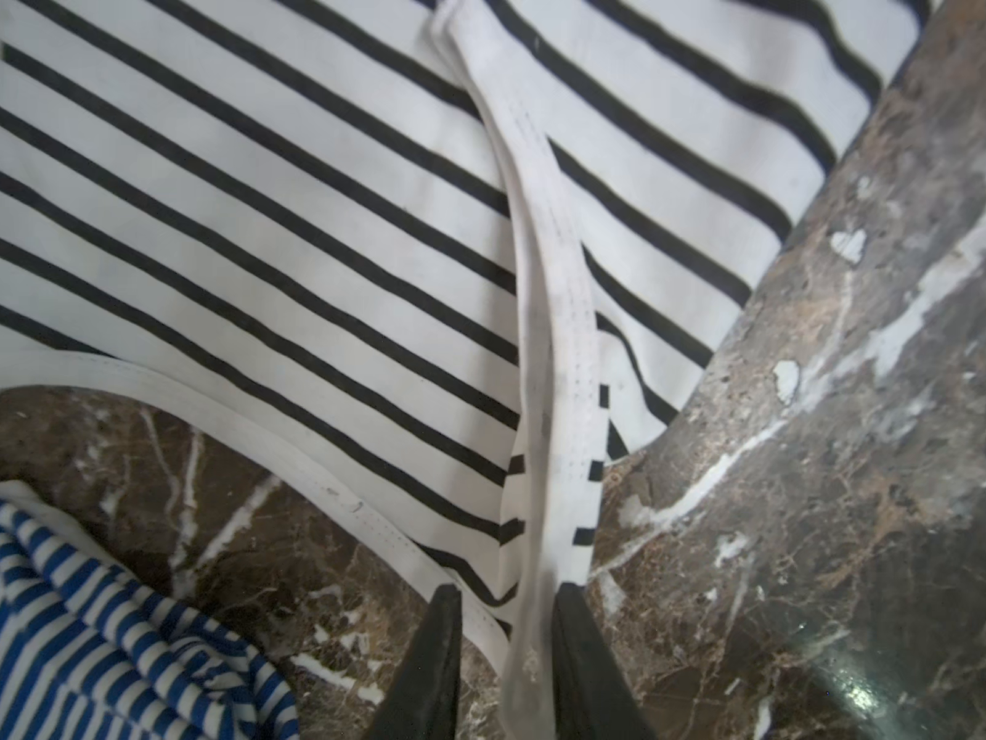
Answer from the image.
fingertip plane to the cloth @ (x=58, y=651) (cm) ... 2
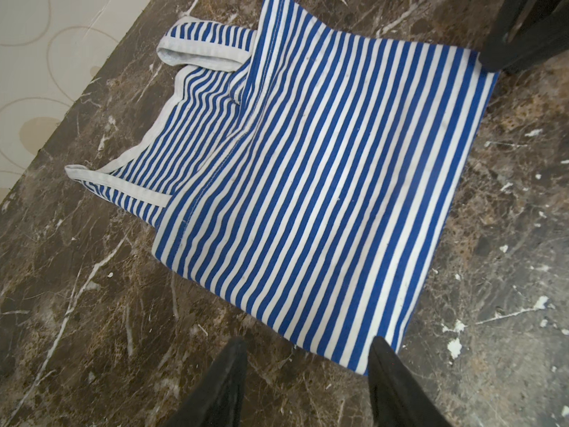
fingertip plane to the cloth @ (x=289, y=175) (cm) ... 13
